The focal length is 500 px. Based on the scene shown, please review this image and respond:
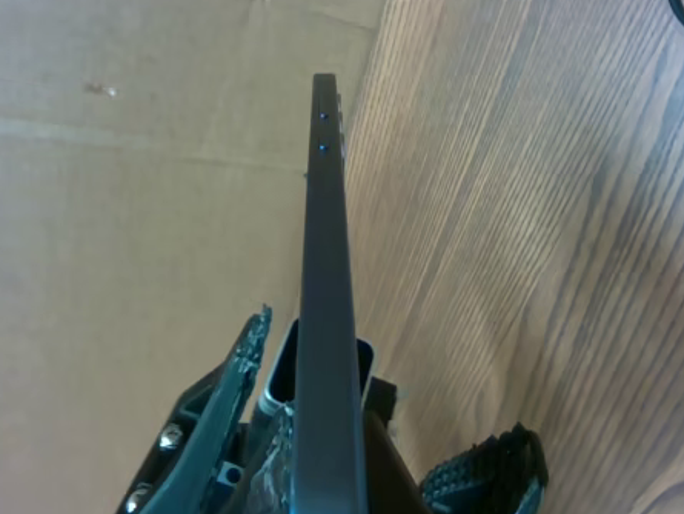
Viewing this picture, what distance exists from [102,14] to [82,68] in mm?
41

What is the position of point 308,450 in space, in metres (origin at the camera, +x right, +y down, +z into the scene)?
(-0.005, 0.026, 0.068)

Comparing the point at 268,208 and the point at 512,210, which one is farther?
the point at 268,208

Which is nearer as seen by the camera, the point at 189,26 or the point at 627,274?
the point at 627,274

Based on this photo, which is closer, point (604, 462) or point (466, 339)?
point (604, 462)

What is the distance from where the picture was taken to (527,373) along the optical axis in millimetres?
352

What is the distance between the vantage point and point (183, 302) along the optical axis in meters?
0.52

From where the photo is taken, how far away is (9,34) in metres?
0.33

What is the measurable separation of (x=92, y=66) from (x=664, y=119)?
38.1 centimetres

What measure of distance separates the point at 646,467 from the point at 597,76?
237mm

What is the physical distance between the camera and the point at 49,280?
43.2 centimetres

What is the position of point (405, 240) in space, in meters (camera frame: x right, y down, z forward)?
(0.057, -0.014, 0.447)

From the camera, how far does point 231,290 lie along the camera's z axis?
1.773ft

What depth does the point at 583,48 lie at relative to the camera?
312 mm

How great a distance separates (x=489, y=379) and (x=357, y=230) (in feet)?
0.64

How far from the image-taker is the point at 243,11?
39.9 centimetres

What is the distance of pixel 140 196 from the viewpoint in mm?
435

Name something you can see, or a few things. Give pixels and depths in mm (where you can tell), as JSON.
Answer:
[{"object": "cardboard wall", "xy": [56, 208], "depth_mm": 404}, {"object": "phone", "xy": [331, 270]}]
